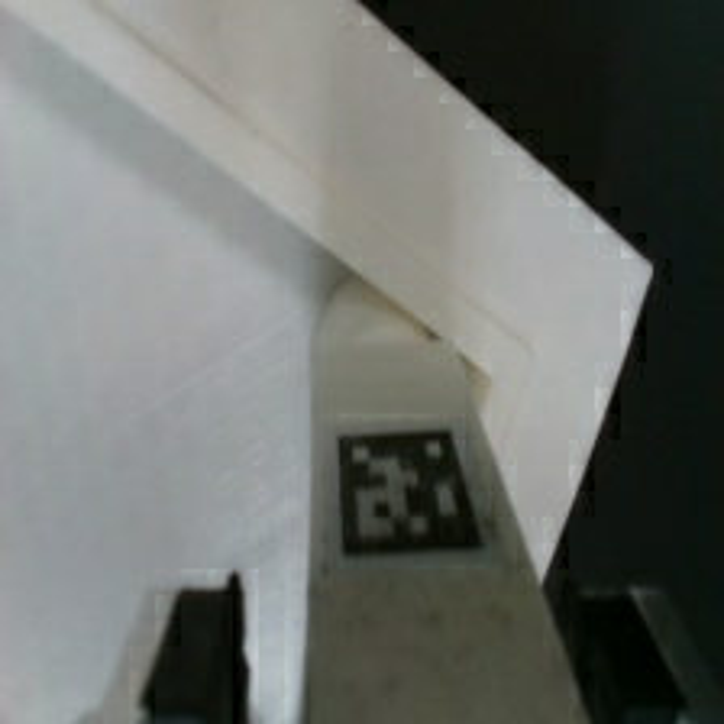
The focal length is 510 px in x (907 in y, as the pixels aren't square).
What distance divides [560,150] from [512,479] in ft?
0.17

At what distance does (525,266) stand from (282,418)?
6.9cm

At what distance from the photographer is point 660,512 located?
0.16 meters

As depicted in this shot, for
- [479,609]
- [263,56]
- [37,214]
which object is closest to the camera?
[479,609]

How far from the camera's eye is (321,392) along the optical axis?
9.0cm

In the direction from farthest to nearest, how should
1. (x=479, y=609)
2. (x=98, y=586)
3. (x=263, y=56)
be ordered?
(x=98, y=586), (x=263, y=56), (x=479, y=609)

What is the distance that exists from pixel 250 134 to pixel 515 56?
0.07 meters

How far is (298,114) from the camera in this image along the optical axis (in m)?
0.10

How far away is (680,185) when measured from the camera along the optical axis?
0.14m

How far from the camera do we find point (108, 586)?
0.15m

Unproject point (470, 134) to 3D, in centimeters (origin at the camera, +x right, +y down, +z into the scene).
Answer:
(2.1, -2.5, 10.4)

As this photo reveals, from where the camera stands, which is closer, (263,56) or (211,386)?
(263,56)

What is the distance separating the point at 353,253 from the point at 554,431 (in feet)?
0.17

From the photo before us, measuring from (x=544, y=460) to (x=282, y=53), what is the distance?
7.8 centimetres

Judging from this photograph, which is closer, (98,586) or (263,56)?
(263,56)

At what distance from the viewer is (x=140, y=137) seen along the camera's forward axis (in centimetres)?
12.3

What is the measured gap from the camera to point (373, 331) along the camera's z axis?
114 millimetres

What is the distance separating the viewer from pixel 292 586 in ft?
0.50

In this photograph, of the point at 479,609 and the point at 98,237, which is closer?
the point at 479,609

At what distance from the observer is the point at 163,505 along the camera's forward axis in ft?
0.47

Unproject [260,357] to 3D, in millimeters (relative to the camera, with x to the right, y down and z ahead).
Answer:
(-29, 0, 138)

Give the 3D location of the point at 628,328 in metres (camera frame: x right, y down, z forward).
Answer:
(0.060, -0.004, 0.117)

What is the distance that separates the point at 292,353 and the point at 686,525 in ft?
0.42
